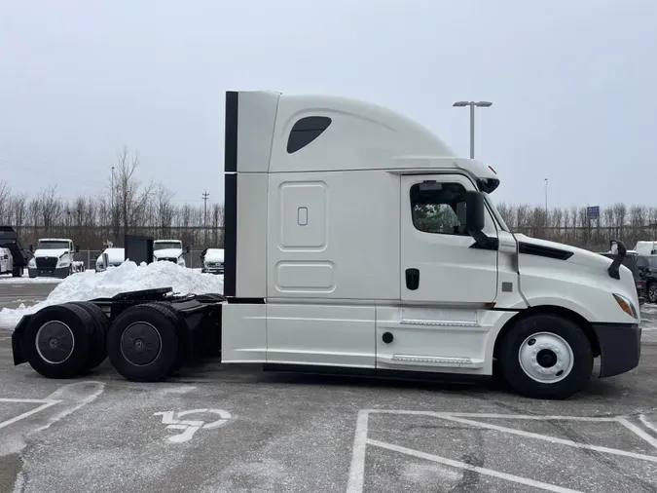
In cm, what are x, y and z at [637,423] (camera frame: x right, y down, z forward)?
(315, 181, 567)

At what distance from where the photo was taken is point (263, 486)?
4.06 metres

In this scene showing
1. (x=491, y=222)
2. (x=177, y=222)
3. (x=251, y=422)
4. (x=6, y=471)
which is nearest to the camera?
(x=6, y=471)

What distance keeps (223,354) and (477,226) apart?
137 inches

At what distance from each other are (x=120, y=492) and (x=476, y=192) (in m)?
4.61

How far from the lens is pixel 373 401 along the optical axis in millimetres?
6371

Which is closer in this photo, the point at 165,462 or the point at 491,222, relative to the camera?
the point at 165,462

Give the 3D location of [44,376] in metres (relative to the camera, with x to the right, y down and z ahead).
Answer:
(-3.91, 1.79, 7.62)

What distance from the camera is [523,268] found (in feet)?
21.2

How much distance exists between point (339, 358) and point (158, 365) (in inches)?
94.0

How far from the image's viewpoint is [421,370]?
6.65m

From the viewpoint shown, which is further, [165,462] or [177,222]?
[177,222]

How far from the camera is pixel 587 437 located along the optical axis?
5180mm

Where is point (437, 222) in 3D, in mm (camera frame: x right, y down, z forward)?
(1307, -286, 6652)

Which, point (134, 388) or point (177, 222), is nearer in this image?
point (134, 388)

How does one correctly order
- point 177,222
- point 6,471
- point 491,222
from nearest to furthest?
point 6,471, point 491,222, point 177,222

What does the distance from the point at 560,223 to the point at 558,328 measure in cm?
6211

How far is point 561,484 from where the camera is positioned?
4.11 metres

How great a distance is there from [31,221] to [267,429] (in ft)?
220

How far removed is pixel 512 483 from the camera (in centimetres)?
412

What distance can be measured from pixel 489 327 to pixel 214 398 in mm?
3315

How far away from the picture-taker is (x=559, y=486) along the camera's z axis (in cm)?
407

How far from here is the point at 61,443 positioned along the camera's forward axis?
194 inches
